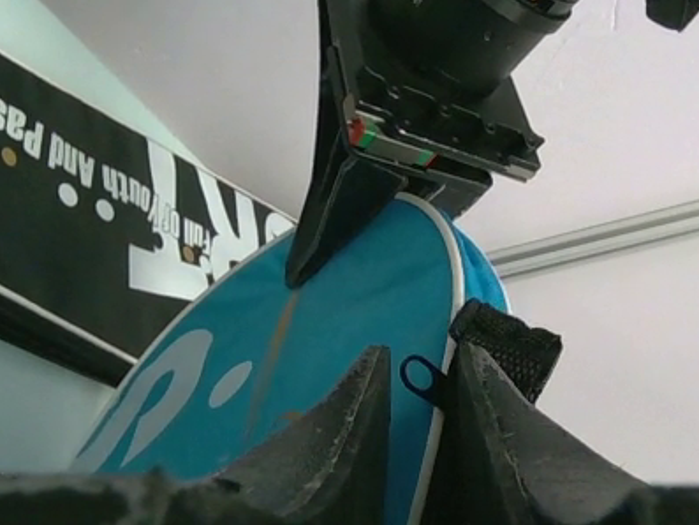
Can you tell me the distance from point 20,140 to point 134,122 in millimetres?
129

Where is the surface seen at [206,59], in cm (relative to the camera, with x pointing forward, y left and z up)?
(53.7, 10.6, 15.3)

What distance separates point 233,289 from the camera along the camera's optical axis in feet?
0.967

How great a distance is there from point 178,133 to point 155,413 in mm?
347

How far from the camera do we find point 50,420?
0.338m

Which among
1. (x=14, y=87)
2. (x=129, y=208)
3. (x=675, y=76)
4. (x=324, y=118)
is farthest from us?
(x=675, y=76)

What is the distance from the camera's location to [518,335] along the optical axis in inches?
5.90

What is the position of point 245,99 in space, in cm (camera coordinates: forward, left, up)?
(58.0, 8.3, 13.3)

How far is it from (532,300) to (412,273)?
0.630 m

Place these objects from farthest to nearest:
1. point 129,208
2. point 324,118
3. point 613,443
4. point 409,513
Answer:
point 613,443 > point 129,208 > point 324,118 > point 409,513

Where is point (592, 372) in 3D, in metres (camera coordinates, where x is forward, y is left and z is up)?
(0.738, -0.270, -0.122)

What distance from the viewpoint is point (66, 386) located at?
35.3 cm

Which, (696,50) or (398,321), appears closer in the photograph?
(398,321)

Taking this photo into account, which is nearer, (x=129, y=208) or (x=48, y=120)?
(x=48, y=120)

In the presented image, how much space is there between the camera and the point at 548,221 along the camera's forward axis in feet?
2.523

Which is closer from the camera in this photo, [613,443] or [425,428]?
[425,428]

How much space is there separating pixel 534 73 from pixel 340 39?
381 mm

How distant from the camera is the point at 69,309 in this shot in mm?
351

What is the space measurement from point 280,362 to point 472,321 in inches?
3.48

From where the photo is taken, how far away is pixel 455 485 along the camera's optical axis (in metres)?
0.129

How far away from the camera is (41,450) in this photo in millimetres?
329

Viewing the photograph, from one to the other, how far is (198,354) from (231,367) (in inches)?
1.27

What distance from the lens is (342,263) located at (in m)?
0.251
